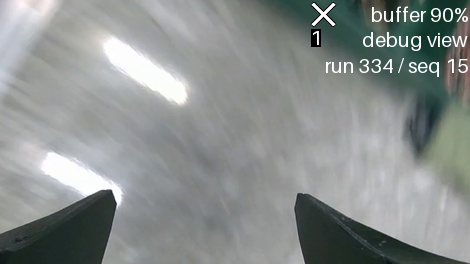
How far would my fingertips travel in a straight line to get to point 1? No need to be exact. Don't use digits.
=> Twenty-two centimetres
